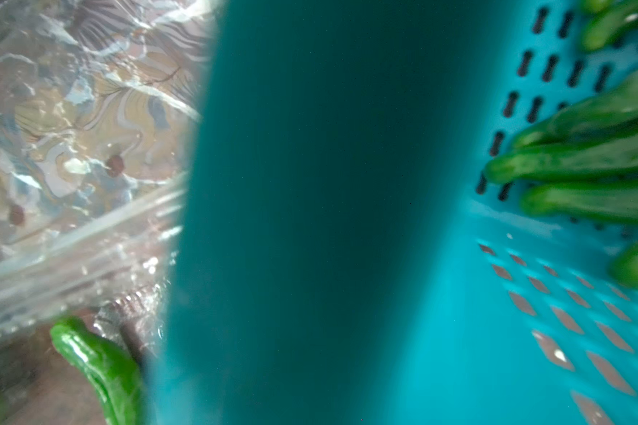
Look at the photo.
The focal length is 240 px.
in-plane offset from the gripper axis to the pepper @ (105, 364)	10.4 cm to the left; 2.3 cm down
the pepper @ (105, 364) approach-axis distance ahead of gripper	0.6 cm
